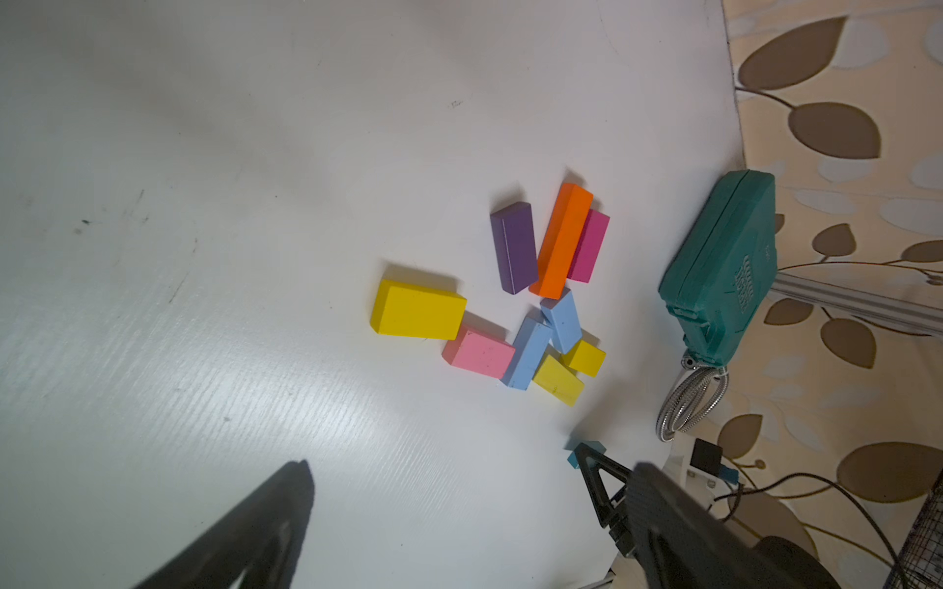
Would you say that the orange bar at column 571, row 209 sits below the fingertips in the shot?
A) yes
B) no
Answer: B)
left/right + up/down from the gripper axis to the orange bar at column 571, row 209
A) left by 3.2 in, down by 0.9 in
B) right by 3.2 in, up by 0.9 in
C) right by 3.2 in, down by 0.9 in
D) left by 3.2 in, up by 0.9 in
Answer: B)
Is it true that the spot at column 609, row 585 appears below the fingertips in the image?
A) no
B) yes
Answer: B)
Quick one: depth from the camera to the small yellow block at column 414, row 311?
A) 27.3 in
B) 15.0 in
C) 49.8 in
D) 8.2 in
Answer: D)
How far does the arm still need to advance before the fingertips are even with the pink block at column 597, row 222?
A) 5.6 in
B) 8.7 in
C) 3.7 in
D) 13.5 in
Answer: B)
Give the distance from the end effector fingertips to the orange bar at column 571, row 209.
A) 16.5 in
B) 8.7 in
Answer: B)
